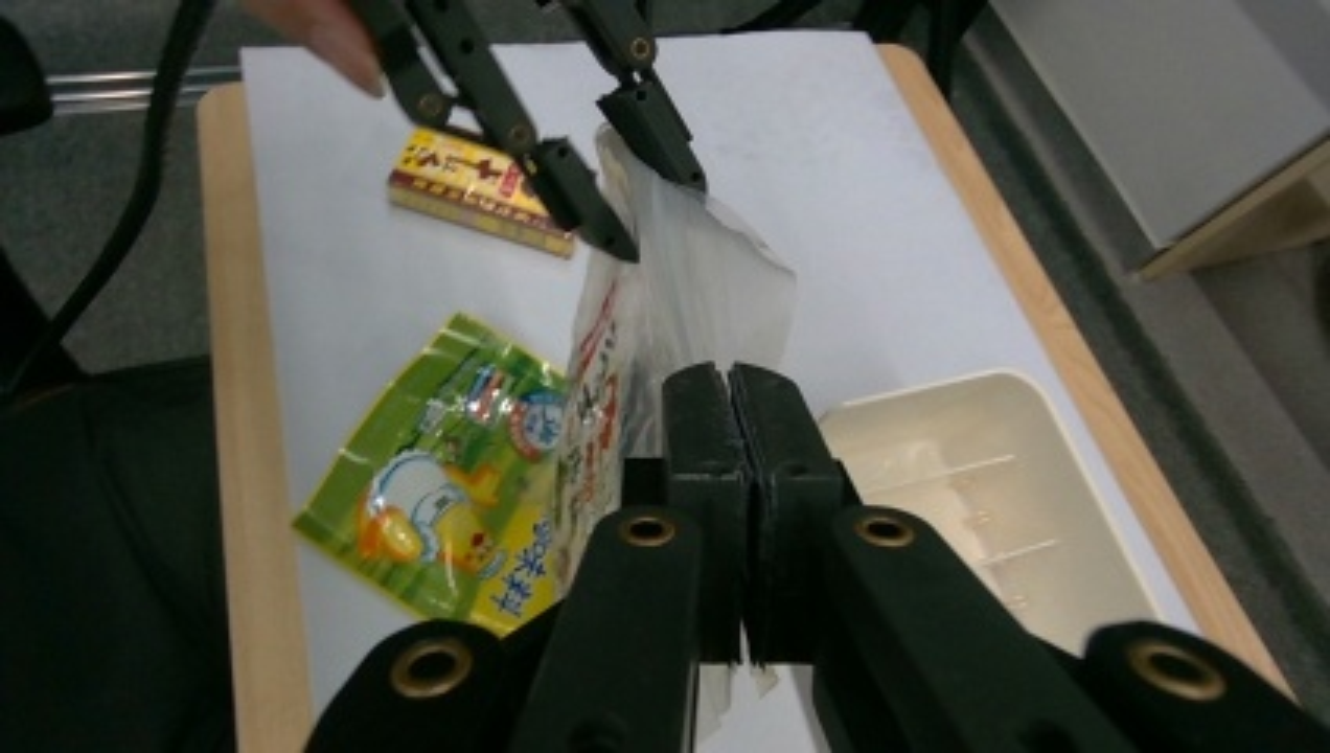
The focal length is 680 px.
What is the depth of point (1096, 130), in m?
1.399
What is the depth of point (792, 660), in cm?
7.9
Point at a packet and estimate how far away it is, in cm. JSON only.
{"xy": [421, 512], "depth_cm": 34.0}
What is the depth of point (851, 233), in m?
0.501
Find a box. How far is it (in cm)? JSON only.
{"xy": [955, 450], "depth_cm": 41.7}
